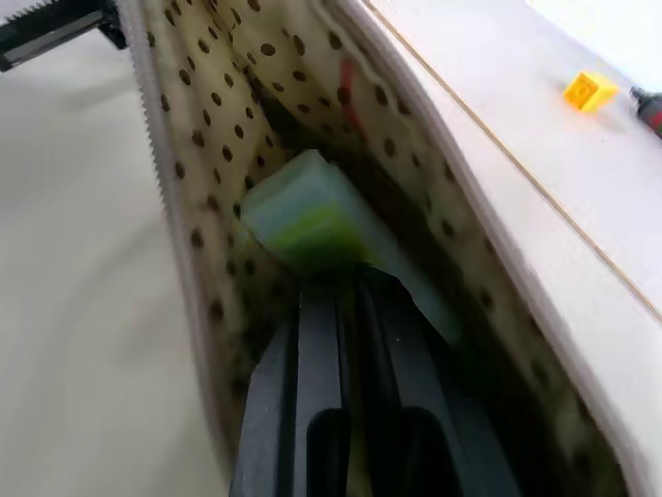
The actual distance between the pale green highlighter at (309, 212) and the spot at (633, 308) is close to 24 cm.
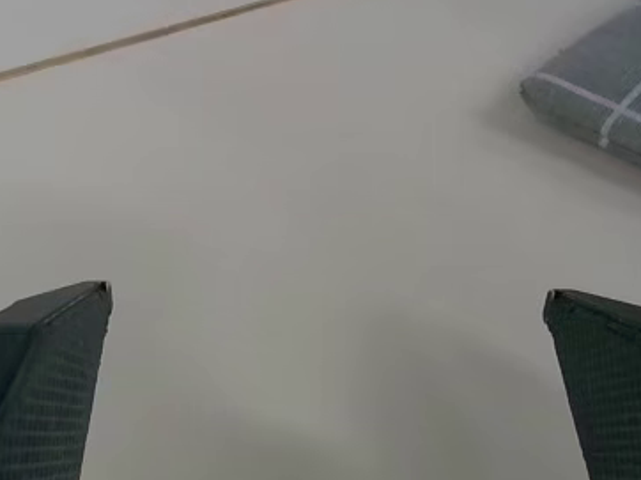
The actual distance between the spot at (9, 441) and the spot at (576, 367) is close to 7 cm.
